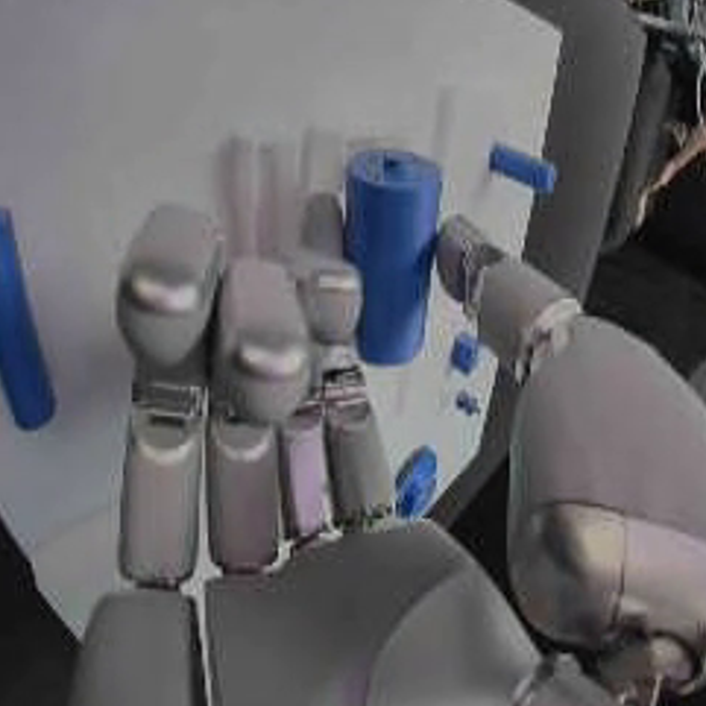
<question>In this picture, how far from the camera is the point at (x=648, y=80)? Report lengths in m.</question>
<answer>0.972</answer>
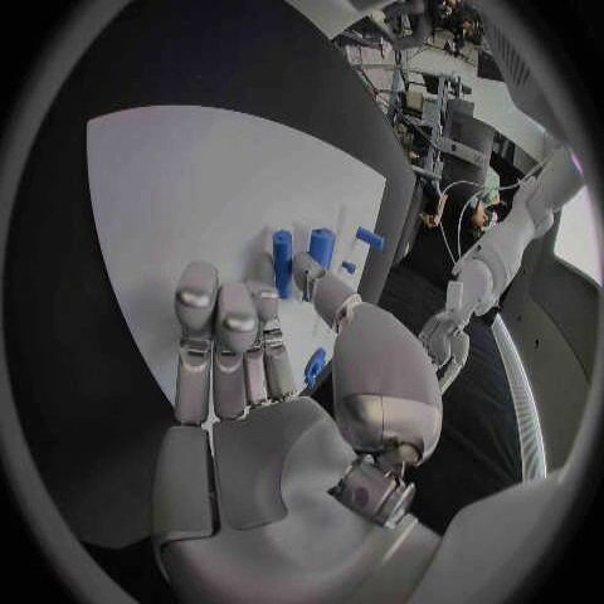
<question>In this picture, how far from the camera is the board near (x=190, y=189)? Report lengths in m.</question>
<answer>0.083</answer>
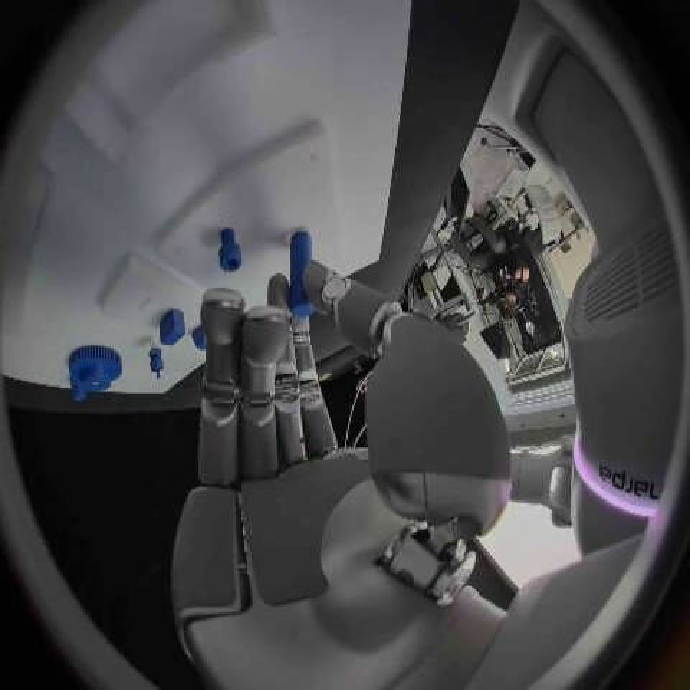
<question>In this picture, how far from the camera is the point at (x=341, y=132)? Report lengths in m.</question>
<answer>0.089</answer>
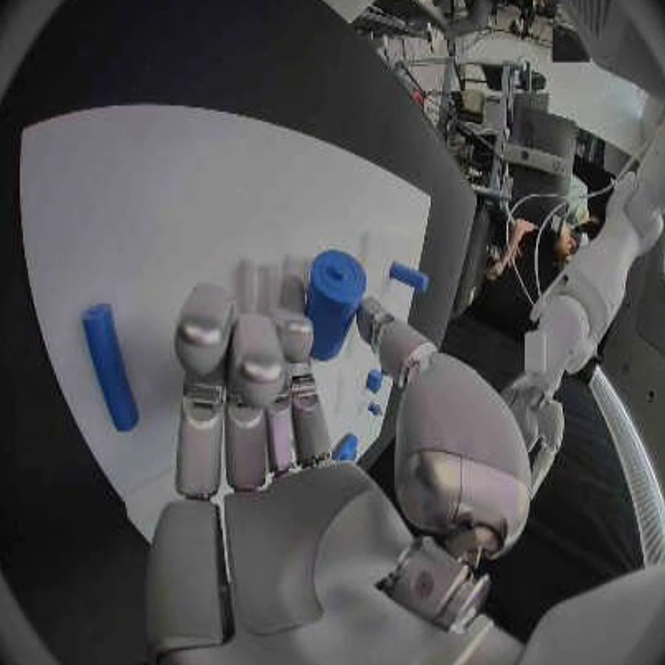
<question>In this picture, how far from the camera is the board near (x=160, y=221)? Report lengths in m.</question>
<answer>0.086</answer>
